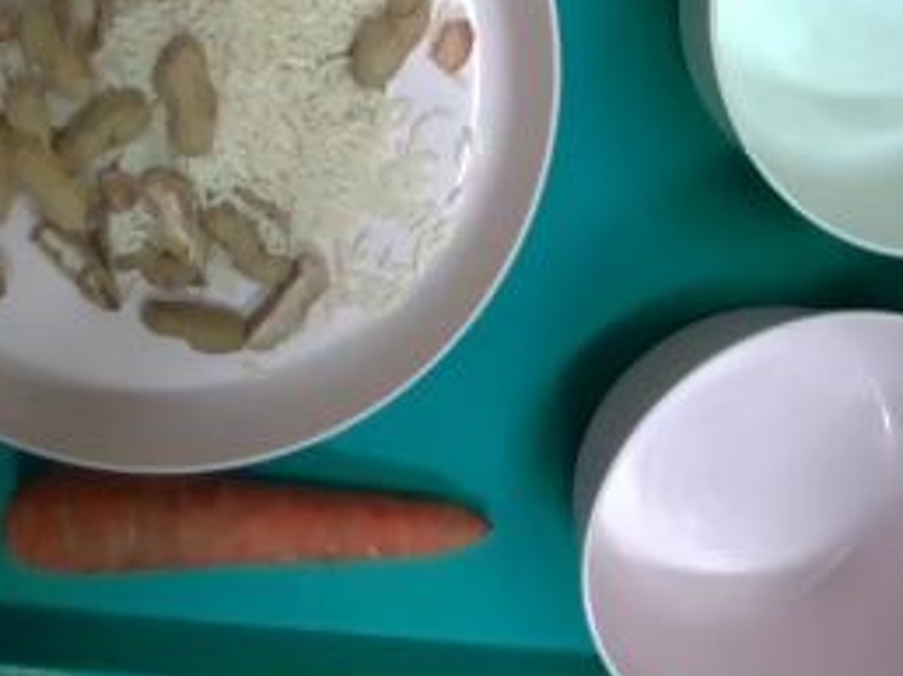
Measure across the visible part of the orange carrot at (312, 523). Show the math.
Real size ≈ 12.9 cm
Edges: (5, 523), (488, 523)
Apparent size = 488 - 5 = 483 px
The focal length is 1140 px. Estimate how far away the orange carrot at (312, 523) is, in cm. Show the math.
Depth = focal length × real size / apparent size = 1140 × 12.9 / 483 = 30.4 cm
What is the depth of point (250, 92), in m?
0.268
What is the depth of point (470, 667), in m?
0.333
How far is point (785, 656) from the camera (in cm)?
31.5
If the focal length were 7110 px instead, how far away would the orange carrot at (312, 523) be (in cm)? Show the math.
Depth = focal length × real size / apparent size = 7110 × 12.9 / 483 = 189.9 cm
